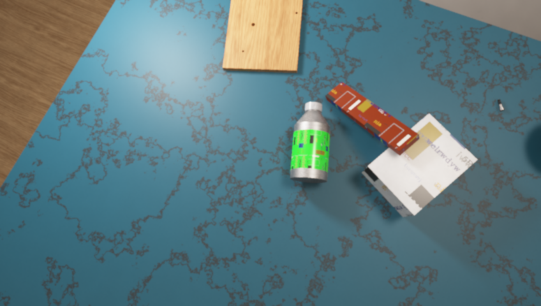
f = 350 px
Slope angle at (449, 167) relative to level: 0 deg
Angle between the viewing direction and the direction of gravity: 14 deg
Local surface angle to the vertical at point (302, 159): 66 deg
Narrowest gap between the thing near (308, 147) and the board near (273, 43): 8 centimetres
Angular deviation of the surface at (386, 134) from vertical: 65 deg
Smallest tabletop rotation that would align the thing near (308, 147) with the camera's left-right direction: 85 deg
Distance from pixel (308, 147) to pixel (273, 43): 24 centimetres
